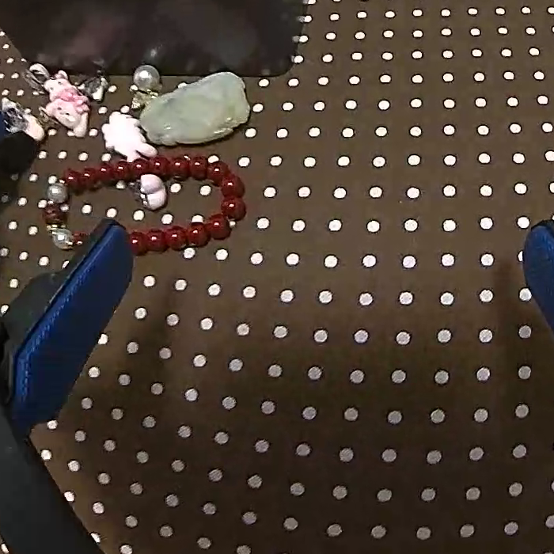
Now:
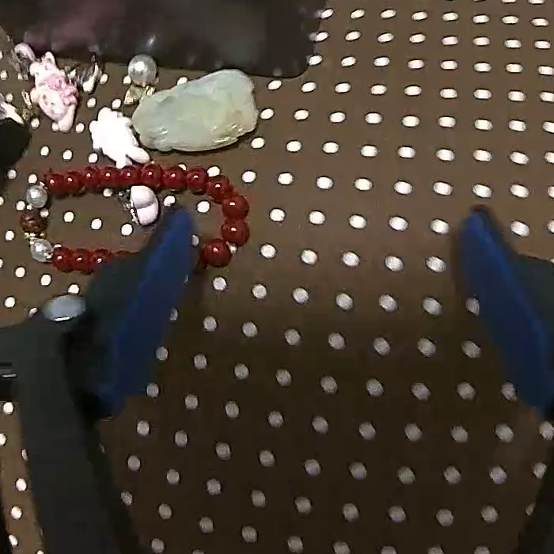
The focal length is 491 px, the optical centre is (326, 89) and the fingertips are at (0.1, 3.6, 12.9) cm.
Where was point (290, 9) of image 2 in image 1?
[274, 16]
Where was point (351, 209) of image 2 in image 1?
[335, 183]
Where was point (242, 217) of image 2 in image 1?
[239, 196]
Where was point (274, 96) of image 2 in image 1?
[263, 92]
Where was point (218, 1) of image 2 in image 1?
[210, 13]
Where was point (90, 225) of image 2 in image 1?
[106, 214]
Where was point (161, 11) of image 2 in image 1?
[162, 24]
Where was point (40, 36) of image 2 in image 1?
[53, 56]
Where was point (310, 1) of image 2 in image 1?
[292, 8]
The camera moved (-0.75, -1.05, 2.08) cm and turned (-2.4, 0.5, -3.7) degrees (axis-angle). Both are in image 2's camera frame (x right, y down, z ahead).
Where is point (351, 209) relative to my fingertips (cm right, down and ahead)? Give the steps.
In image 1: (335, 183)
Lens distortion: small
With the camera's turn undone = (335, 183) rotated by (2.4, -0.5, 3.7) degrees = (325, 162)
Parallax in y = 162 - 209 = -47 px
Pixels from centre = 162 - 89 = 73 px
Depth = (focal length * move down - pixels from centre * move ahead) / parallax = (491 * (-1.05) - 73 * 2.08) / (-47) = (-515.55 - 151.84) / (-47) = -667.39 / (-47) = 14.2 cm
Right of the camera = (x - centre x) * depth / focal length = (351 - 326) * 14.2 / 491 = 0.7 cm
Down from the camera = (y - centre y) * depth / focal length = (209 - 89) * 14.2 / 491 = 3.5 cm
Offset = (right, down, depth) - fingertips = (0.7, 3.5, 14.2) - (0.1, 3.6, 12.9) = (0.6, -0.1, 1.3) cm
If I closed now, would that point be between the fingertips? maybe
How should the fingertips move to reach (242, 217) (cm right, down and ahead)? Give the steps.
In image 1: (239, 196)
Lens distortion: small
With the camera's turn undone = (239, 196) rotated by (2.4, -0.5, 3.7) degrees = (229, 169)
Parallax in y = 169 - 217 = -48 px
Pixels from centre = 169 - 89 = 80 px
Depth = (focal length * move down - pixels from centre * move ahead) / parallax = (491 * (-1.05) - 80 * 2.08) / (-48) = (-515.55 - 166.4) / (-48) = -681.95 / (-48) = 14.2 cm
Right of the camera = (x - centre x) * depth / focal length = (242 - 326) * 14.2 / 491 = -2.4 cm
Down from the camera = (y - centre y) * depth / focal length = (217 - 89) * 14.2 / 491 = 3.7 cm
Offset = (right, down, depth) - fingertips = (-2.4, 3.7, 14.2) - (0.1, 3.6, 12.9) = (-2.5, 0.1, 1.3) cm
If I closed now, would that point be between the fingertips? maybe
